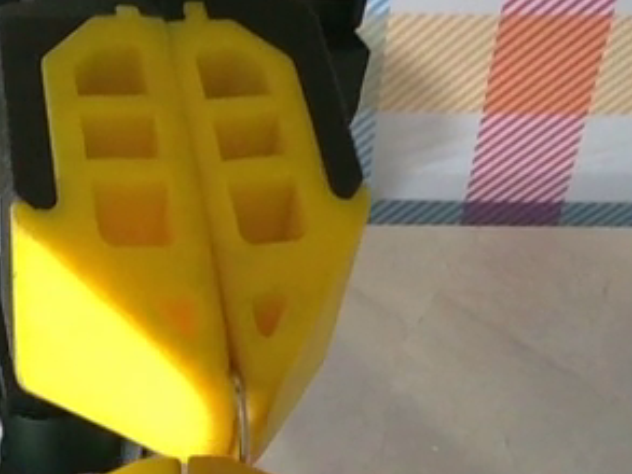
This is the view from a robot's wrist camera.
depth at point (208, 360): 101 mm
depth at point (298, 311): 109 mm
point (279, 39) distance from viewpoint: 130 mm
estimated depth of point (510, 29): 698 mm
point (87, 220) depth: 105 mm
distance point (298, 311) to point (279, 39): 45 mm
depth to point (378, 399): 556 mm
